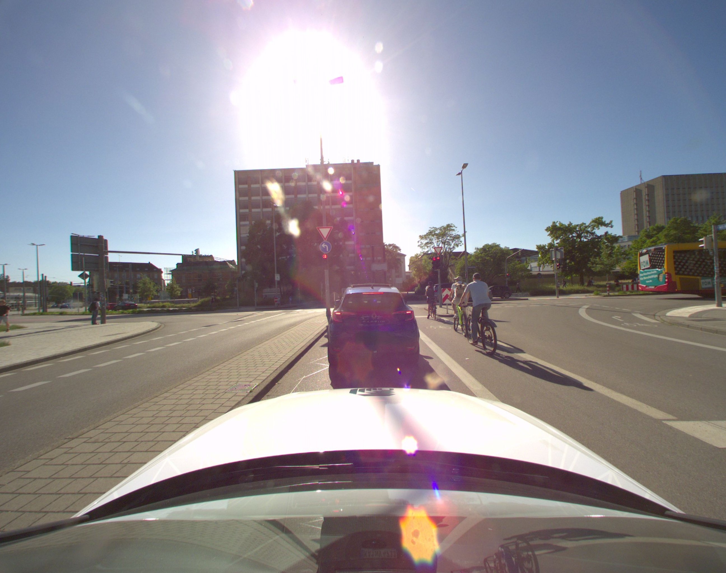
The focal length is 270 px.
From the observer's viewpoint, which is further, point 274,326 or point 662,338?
point 274,326

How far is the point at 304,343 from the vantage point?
22.5 ft

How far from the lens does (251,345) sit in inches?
296

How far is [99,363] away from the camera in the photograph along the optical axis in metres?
6.57

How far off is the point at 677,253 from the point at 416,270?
60.0m

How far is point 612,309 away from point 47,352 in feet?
71.4

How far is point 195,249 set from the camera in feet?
88.0

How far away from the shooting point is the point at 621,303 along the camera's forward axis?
48.7ft

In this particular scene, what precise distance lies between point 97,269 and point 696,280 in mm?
37888

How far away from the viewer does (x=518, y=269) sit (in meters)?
44.1

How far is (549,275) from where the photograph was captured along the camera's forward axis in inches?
2189

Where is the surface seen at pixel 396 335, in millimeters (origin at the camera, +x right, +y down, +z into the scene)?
(525, 918, 4970)

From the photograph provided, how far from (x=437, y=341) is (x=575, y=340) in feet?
11.9

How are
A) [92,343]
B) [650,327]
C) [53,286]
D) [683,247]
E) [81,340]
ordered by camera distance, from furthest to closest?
[53,286] > [683,247] > [81,340] > [92,343] > [650,327]

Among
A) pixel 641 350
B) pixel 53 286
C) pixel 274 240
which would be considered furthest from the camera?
pixel 53 286

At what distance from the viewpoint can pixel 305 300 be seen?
168ft

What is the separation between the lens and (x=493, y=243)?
47.0 m

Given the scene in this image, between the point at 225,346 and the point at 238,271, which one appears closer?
the point at 225,346

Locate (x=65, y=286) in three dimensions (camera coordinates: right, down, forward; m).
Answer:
(-62.35, 0.33, 55.92)

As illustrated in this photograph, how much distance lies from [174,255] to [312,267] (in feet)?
96.5

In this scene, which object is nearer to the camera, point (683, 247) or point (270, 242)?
point (683, 247)

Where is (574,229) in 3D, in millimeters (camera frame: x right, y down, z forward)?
(34909, -9360, 45959)

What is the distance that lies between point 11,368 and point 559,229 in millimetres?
56501
